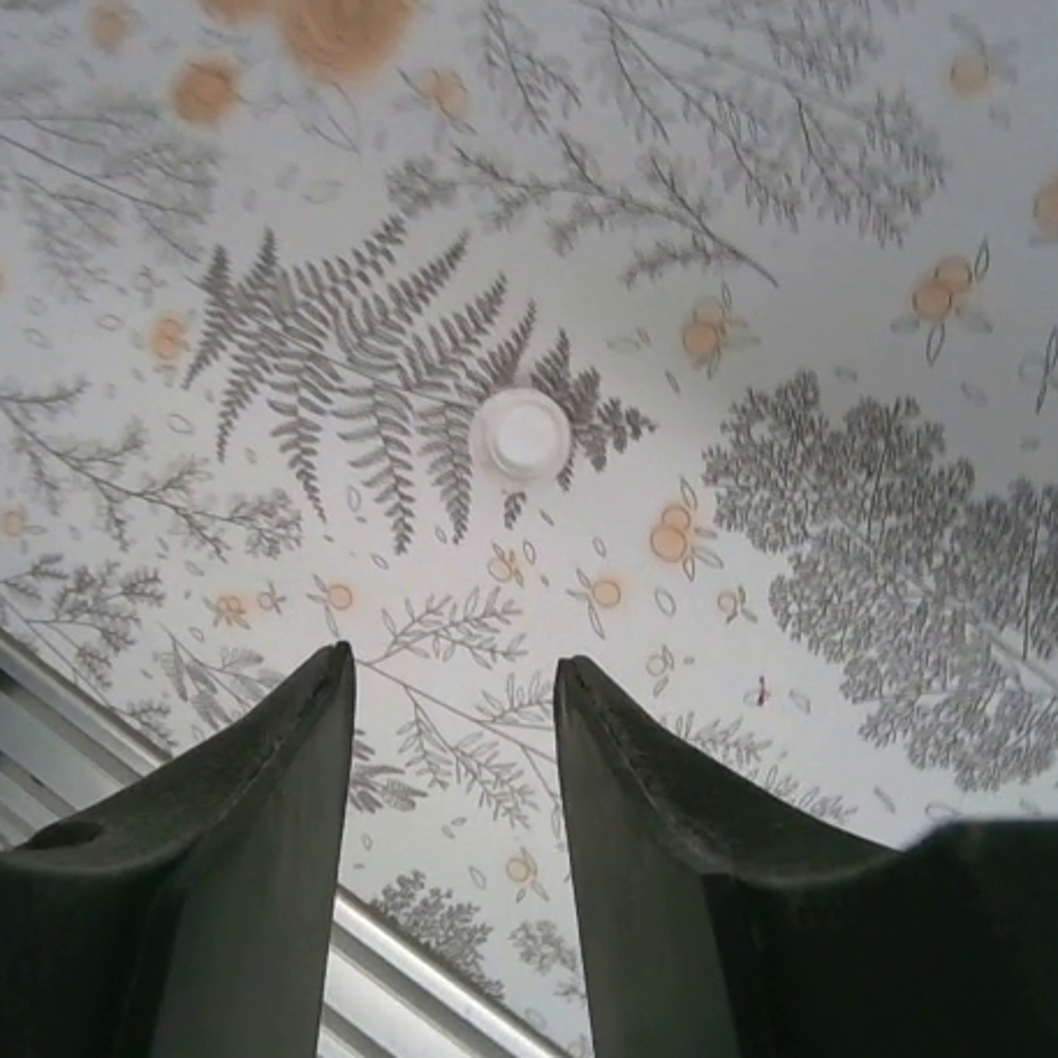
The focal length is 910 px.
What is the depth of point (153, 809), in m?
0.08
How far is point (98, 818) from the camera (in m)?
0.08
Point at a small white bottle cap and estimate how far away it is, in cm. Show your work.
Position in the image: (522, 429)
Opposite edges: (471, 435), (568, 435)
Size in the image = 568 - 471 = 97 px
True size ~ 3.1 cm
Distance = focal length * true size / size in the image = 910 * 3.1 / 97 = 29.1 cm
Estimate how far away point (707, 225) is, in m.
0.26
